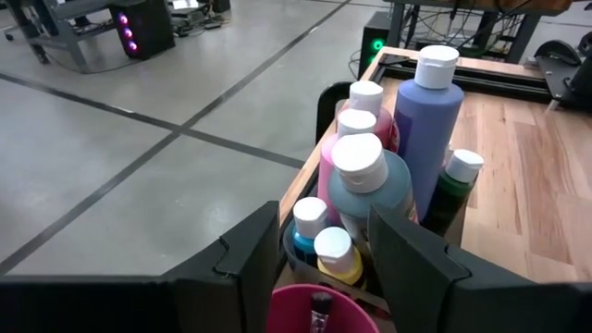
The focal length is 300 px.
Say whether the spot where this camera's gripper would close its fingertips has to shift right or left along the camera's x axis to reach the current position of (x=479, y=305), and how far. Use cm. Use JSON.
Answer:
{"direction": "right", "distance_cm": 2.1}

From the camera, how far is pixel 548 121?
1.684 ft

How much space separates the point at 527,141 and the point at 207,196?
1.398m

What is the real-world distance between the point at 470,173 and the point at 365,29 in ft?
6.868

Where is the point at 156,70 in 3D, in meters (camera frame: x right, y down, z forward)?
(-1.328, -0.925, 2.802)

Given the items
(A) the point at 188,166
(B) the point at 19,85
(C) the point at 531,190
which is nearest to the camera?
(C) the point at 531,190

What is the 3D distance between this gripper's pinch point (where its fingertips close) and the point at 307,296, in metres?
0.074

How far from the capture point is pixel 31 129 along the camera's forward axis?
2.082 meters

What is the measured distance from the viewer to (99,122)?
2.138m

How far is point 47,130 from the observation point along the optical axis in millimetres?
2061

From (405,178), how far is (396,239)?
9.8cm

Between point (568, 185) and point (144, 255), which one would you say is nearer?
point (568, 185)

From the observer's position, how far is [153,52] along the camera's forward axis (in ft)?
10.106

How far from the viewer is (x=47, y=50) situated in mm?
3164

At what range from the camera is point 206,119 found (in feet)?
7.032

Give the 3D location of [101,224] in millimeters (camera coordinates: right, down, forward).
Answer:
(-955, 269, 1443)

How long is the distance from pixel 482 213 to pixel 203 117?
206.4 cm

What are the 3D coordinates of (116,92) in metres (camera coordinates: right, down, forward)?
(-1.530, -0.648, 2.500)

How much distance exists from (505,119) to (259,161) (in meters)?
1.402

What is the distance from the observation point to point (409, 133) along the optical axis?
0.246 metres

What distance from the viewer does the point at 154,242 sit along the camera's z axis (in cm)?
135.5

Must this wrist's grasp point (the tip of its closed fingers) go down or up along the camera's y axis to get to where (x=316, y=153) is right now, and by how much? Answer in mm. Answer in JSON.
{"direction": "up", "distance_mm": 42}

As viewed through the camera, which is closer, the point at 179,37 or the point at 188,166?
the point at 188,166

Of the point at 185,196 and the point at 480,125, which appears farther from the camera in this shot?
the point at 185,196

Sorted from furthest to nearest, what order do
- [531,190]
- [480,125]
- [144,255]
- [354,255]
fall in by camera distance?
[144,255]
[480,125]
[531,190]
[354,255]

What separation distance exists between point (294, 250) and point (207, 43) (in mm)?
3540

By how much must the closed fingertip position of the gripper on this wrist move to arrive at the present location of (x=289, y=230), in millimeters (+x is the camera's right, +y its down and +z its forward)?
(-17, 35, 151)
